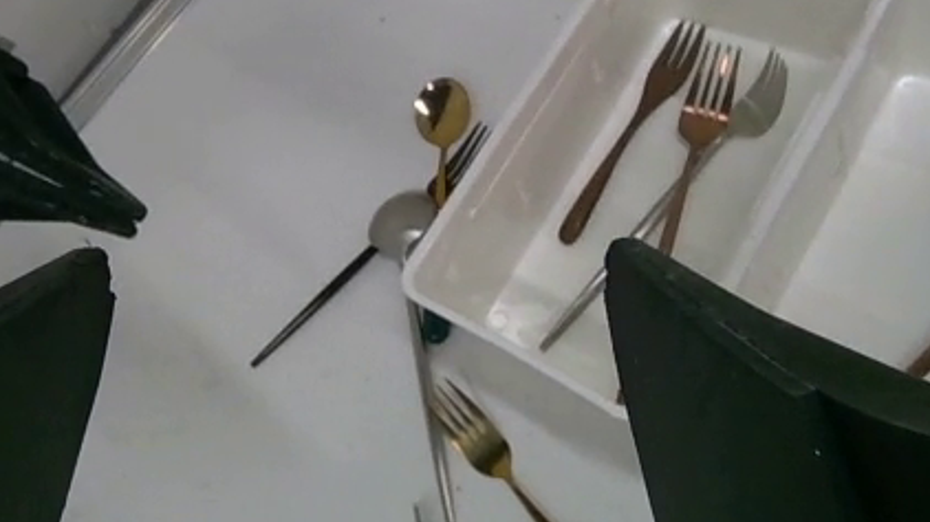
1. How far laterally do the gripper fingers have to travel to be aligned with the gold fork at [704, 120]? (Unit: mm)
Right: 190 mm.
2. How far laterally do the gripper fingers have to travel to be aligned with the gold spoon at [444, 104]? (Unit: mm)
Right: 44 mm.
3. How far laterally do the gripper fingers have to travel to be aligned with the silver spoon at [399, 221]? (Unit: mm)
Right: 14 mm.
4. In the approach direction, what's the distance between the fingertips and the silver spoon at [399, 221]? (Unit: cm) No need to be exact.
24 cm.
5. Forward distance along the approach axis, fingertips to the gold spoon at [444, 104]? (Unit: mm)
316 mm.
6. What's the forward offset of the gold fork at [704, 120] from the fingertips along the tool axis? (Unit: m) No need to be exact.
0.26 m.
